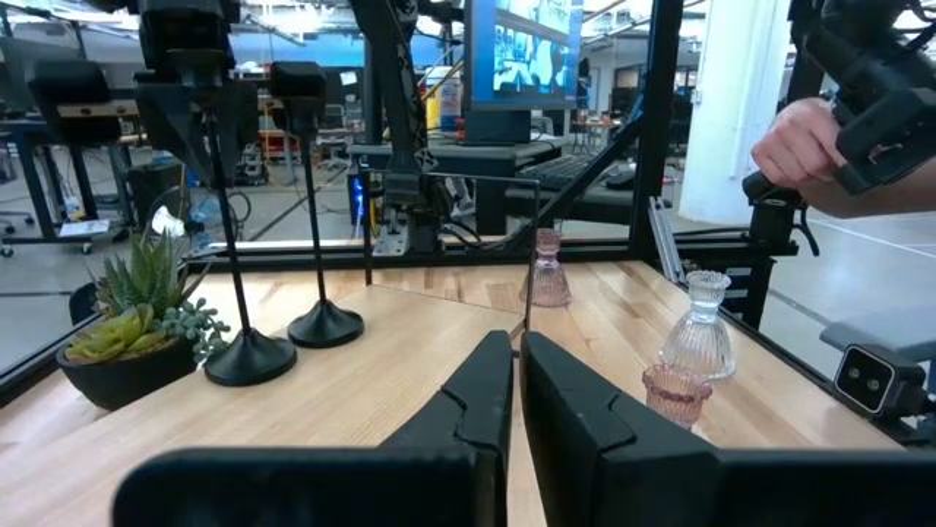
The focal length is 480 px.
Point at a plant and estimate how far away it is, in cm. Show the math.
Pixel: (125, 337)
Edge pixels: (107, 319), (121, 359)
Size in pixels = √((121 - 107)² + (359 - 319)²) = 42 px
True size ≈ 3.7 cm
Distance from the camera = focal length × true size / size in pixels = 480 × 3.7 / 42 = 42.3 cm
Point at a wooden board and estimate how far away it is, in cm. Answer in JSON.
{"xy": [271, 415], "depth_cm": 33.8}
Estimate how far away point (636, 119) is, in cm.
74.3
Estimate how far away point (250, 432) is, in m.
0.32
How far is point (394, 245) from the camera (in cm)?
73.4
